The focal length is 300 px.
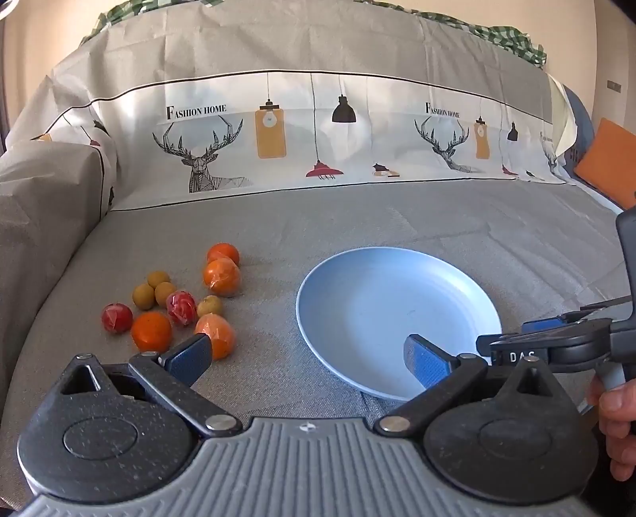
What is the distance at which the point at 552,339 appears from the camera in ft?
0.40

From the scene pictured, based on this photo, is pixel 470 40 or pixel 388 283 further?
pixel 470 40

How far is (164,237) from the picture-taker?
392 mm

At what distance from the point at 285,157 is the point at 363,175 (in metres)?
0.17

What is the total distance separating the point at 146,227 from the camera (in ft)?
1.34

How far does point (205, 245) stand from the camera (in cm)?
37.9

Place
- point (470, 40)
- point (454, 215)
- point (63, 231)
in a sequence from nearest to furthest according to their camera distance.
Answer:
point (63, 231) → point (454, 215) → point (470, 40)

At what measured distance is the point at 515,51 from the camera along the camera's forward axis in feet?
2.17

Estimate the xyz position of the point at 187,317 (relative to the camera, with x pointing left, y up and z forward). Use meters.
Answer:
(0.113, -0.047, 0.255)

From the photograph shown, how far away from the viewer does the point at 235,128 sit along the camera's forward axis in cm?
55.6

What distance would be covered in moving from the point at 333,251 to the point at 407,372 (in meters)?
0.20

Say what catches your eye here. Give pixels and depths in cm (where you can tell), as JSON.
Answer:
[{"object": "orange cushion", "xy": [608, 163]}, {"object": "empty light-blue plate", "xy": [358, 286], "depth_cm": 30.6}, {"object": "orange fruit", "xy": [217, 333], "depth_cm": 22.9}, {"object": "grey covered armrest", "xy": [44, 191]}]

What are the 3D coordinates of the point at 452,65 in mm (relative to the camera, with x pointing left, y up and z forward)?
(-390, 554, 608)

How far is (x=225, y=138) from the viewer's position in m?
0.56

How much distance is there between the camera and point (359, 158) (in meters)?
0.64

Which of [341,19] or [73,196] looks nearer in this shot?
[73,196]

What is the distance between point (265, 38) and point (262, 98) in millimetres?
146

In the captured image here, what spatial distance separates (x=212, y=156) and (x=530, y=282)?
0.61 meters
